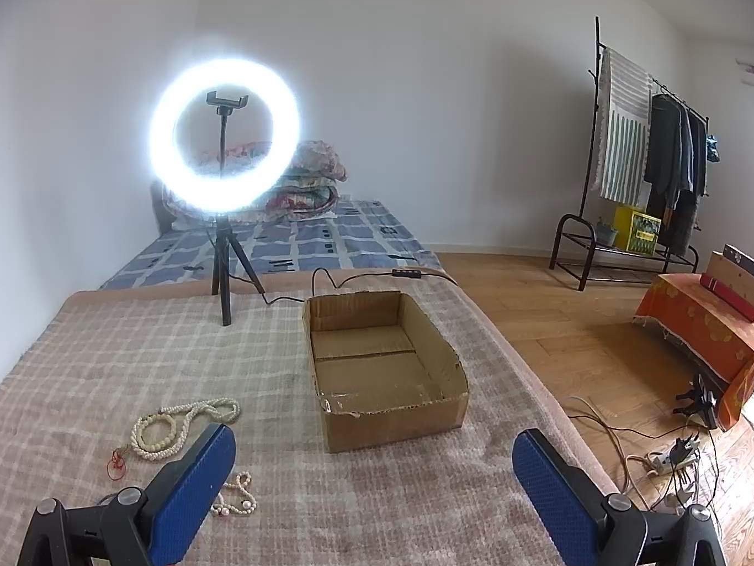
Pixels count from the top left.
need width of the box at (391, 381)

19 centimeters

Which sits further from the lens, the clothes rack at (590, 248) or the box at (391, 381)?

The clothes rack

